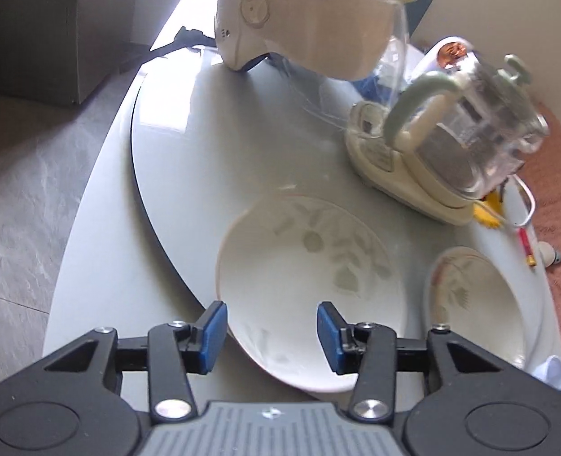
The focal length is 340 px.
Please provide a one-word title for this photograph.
Tableware
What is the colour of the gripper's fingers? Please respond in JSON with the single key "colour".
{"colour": "black"}
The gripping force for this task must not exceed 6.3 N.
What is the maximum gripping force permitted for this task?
6.3 N
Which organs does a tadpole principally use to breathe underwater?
Its gills
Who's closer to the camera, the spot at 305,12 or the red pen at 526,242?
spot at 305,12
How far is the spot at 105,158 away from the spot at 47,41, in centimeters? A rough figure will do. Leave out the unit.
110
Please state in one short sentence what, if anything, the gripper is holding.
The gripper is not holding anything.
